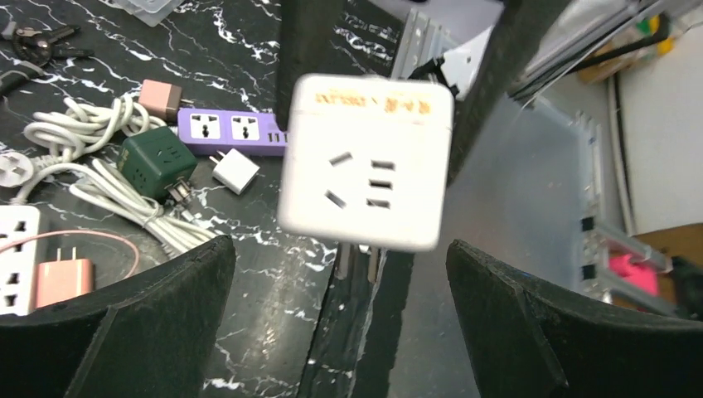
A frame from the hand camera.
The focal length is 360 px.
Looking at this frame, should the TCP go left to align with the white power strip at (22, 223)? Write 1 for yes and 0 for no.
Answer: 1
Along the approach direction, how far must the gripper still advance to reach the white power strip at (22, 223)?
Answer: 4.8 inches.
